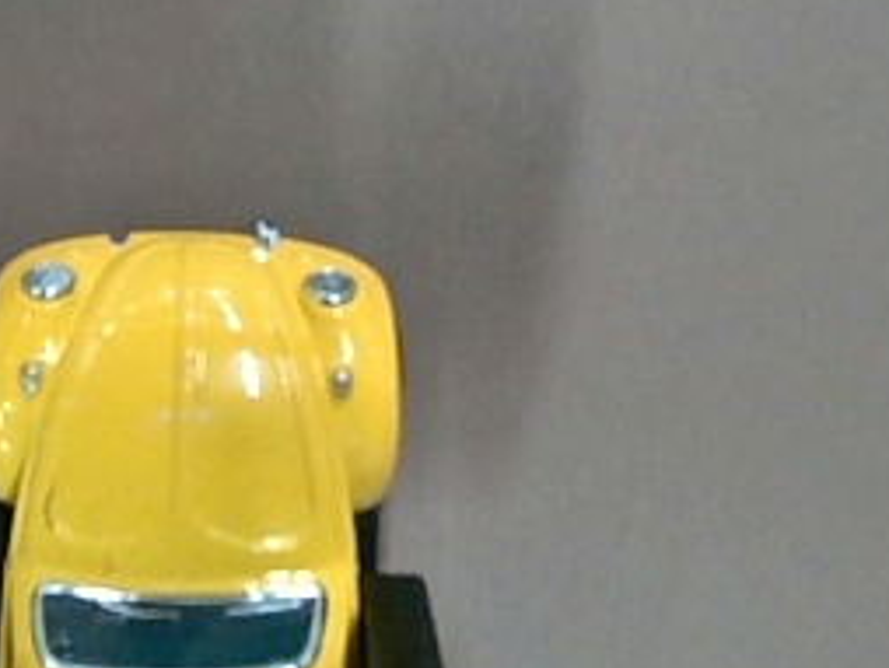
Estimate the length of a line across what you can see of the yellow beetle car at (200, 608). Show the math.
True size ~ 3.4 cm
Edges: (1, 608), (355, 608)
Apparent size = 355 - 1 = 354 px
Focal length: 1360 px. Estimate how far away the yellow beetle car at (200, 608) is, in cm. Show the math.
Depth = focal length * true size / apparent size = 1360 * 3.4 / 354 = 13.1 cm
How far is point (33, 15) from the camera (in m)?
0.165
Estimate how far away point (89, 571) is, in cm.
13.0
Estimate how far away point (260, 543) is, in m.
0.131
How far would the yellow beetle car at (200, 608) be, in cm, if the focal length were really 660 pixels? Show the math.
Depth = focal length * true size / apparent size = 660 * 3.4 / 354 = 6.3 cm
